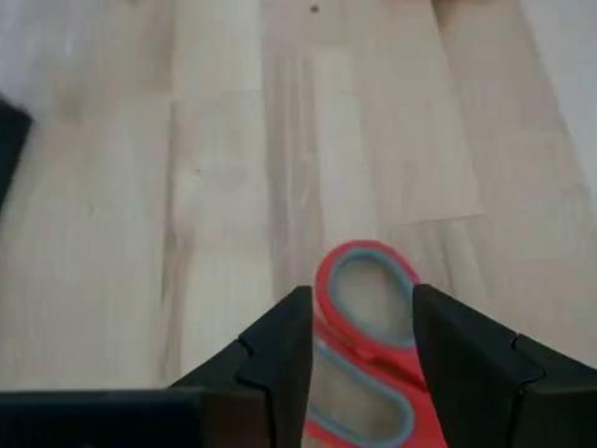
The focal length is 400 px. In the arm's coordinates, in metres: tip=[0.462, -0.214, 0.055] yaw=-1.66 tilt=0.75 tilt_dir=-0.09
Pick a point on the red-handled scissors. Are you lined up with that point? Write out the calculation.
Red-handled scissors: at (376, 356)
Where the gripper would land if it went straight down: (351, 325)
Offset right in the picture ~ 0.008 m
Offset up in the picture ~ -0.011 m
Picture right, in the arm's axes = (cos(yaw), sin(yaw)) = (cos(-1.66), sin(-1.66)) = (-0.089, -0.996)
Picture up, in the arm's axes = (-sin(yaw), cos(yaw)) = (0.996, -0.089)
Move = offset right * picture right + offset up * picture up = 0.008 * (-0.089, -0.996) + (-0.011) * (0.996, -0.089) = (-0.012, -0.007) m
New position = tip + move = (0.462, -0.214) + (-0.012, -0.007) = (0.450, -0.221) m
Distance to move = sqrt((-0.012)**2 + (-0.007)**2) = 0.014 m
Lined up (within 0.02 m)? 0.014 < 0.02, so yes
